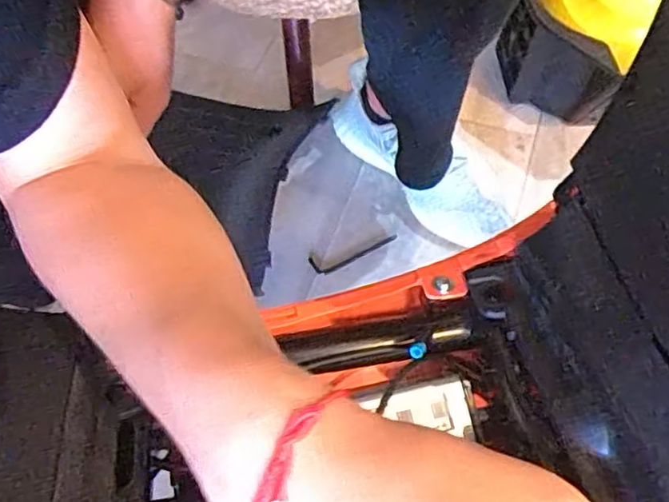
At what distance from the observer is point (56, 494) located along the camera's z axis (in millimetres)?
317

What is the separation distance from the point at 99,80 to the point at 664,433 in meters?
0.318

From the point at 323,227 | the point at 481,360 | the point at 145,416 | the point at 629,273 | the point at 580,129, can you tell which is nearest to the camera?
the point at 629,273

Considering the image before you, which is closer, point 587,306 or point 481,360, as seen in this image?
point 587,306

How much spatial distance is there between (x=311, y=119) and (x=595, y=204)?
1.544 feet

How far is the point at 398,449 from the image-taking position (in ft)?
0.562

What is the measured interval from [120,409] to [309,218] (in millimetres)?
421

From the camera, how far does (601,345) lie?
347mm

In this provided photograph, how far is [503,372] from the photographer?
0.400 meters

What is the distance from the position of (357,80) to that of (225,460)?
0.625 metres

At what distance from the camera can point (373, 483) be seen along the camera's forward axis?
0.164 meters

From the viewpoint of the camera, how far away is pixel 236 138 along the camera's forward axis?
755 millimetres

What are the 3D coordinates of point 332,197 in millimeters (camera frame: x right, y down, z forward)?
(-3, -67, 784)

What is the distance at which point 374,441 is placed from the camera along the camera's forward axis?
17.4cm

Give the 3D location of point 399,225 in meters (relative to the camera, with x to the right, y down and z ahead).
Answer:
(0.078, -0.031, 0.767)

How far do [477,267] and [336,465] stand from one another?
287mm

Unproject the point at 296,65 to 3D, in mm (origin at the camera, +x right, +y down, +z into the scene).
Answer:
(-49, -238, 807)

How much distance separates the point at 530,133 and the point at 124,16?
62.3cm

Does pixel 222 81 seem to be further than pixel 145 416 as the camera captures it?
Yes

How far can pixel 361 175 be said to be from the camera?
31.79 inches

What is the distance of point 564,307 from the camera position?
37.7 cm

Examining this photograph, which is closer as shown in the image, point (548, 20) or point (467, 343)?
point (467, 343)

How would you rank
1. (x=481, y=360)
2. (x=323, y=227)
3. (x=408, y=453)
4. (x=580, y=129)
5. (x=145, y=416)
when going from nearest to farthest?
(x=408, y=453) → (x=145, y=416) → (x=481, y=360) → (x=323, y=227) → (x=580, y=129)
